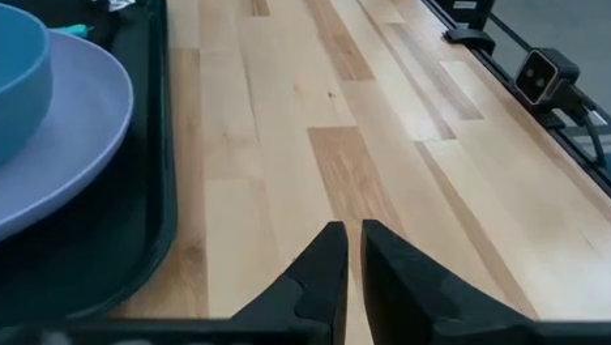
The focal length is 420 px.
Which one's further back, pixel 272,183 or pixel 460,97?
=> pixel 460,97
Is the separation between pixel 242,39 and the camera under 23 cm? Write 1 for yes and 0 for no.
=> 0
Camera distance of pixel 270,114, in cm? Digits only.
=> 38.1
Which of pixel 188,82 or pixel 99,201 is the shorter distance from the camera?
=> pixel 99,201
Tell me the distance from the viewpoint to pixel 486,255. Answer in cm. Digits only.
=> 28.5
